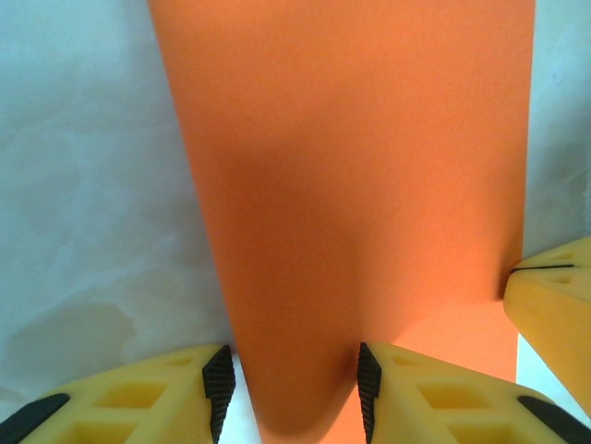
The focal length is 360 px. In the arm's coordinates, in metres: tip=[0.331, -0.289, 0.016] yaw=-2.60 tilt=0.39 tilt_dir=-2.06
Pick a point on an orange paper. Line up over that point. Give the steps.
Orange paper: at (355, 129)
Where the gripper would land: (292, 357)
Gap right in the image ≈ 0.015 m
Gap up in the image ≈ 0.056 m
Image right, in the arm's axes = (cos(yaw), sin(yaw)) = (cos(-2.60), sin(-2.60)) = (-0.857, -0.516)
Image up, in the arm's axes = (-sin(yaw), cos(yaw)) = (0.516, -0.857)
Move = gap right × image right + gap up × image up = 0.015 × (-0.857, -0.516) + 0.056 × (0.516, -0.857) = (0.016, -0.056) m
Target = tip + move = (0.331, -0.289) + (0.016, -0.056) = (0.347, -0.345) m
Distance to move = √(0.016² + (-0.056)²) = 0.058 m
Lined up already (within 0.02 m)? 0.058 ≥ 0.02, so no
